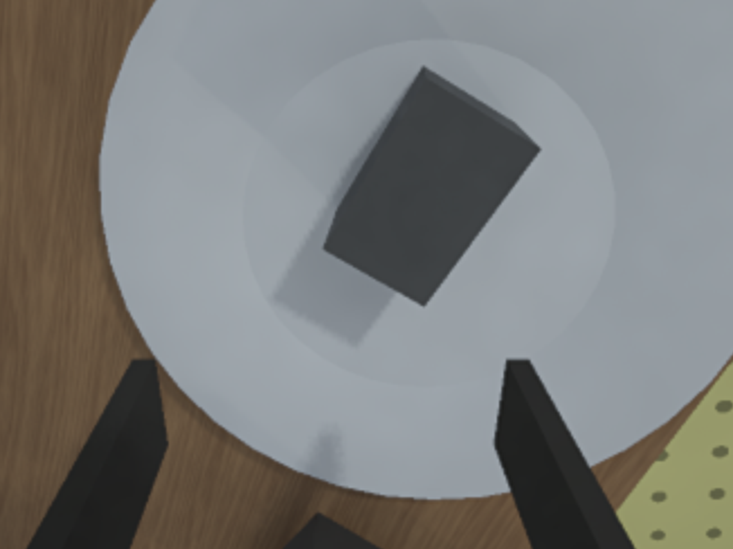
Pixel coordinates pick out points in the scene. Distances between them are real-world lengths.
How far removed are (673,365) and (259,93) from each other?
0.167m

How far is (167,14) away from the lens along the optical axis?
16.4 cm

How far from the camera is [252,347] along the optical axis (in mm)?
217

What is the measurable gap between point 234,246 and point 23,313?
0.331 ft

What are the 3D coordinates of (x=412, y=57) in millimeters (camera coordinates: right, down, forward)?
(14, -66, 175)

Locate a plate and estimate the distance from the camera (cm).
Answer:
[529, 34], 16.9 cm

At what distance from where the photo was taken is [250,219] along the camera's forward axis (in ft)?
0.659

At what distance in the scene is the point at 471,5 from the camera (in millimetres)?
165

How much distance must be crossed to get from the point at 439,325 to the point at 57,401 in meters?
0.172

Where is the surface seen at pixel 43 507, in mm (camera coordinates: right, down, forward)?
(-160, 115, 275)

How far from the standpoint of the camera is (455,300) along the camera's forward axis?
0.209 m

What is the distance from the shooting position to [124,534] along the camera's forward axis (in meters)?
0.098

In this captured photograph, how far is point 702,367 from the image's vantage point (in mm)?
202

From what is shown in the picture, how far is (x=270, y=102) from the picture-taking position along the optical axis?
0.597 ft

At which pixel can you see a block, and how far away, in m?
(428, 187), 0.154 m
